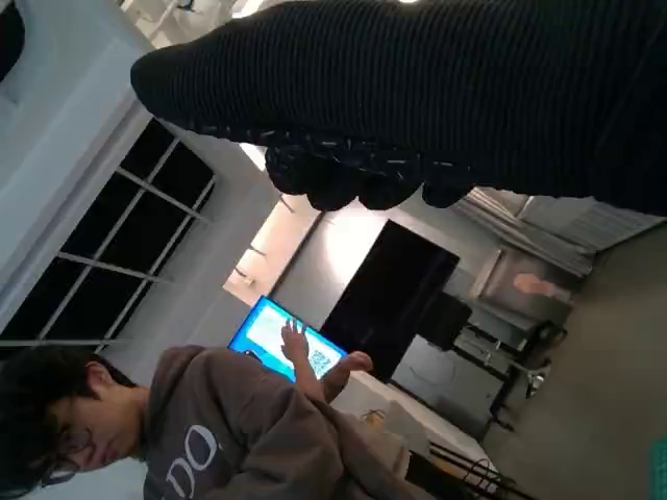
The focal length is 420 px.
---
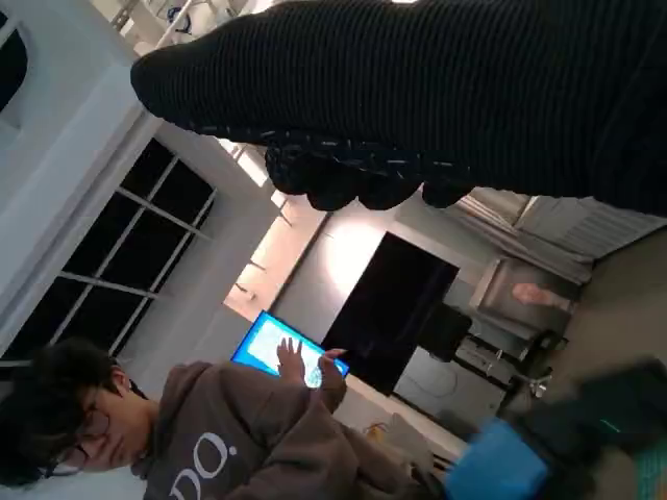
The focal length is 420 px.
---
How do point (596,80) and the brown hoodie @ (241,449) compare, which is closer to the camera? Should be point (596,80).
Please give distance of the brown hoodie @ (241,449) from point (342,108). 677 mm or so.
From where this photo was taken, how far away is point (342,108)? Somewhere near 72 mm.
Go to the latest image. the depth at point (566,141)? It's 61 mm away.
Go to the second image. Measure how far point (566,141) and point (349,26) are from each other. Roughly 39 mm in a straight line.
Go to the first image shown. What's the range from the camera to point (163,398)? Its depth is about 685 mm.
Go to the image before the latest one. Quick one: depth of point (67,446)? Estimated at 609 mm.
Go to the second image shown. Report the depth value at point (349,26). The camera is 70 mm from point (349,26).
